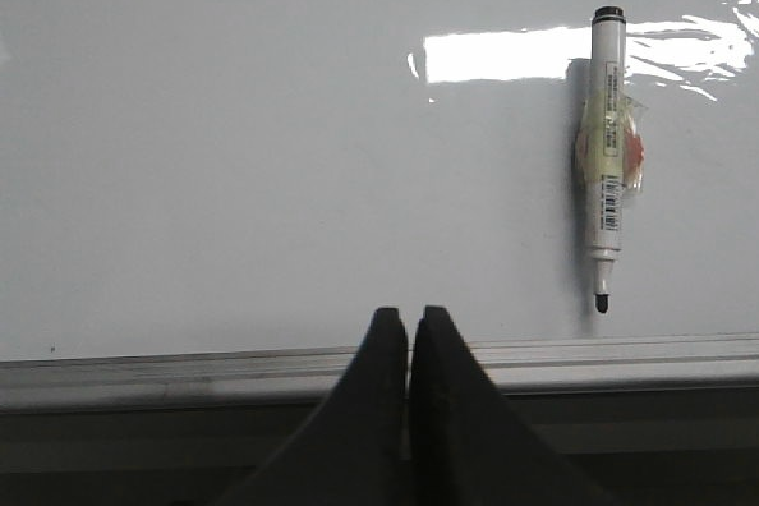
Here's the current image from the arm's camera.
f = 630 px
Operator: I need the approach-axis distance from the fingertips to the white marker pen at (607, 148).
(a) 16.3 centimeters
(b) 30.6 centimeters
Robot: a
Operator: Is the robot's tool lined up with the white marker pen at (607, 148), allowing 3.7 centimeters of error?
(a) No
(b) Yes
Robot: a
